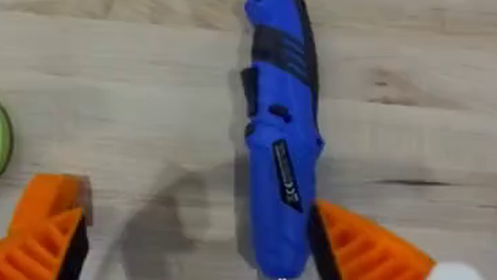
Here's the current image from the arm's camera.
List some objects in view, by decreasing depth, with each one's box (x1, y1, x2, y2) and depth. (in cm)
black object: [240, 67, 258, 117], 35.6 cm
black object: [251, 24, 314, 87], 34.7 cm
black object: [272, 139, 303, 212], 33.4 cm

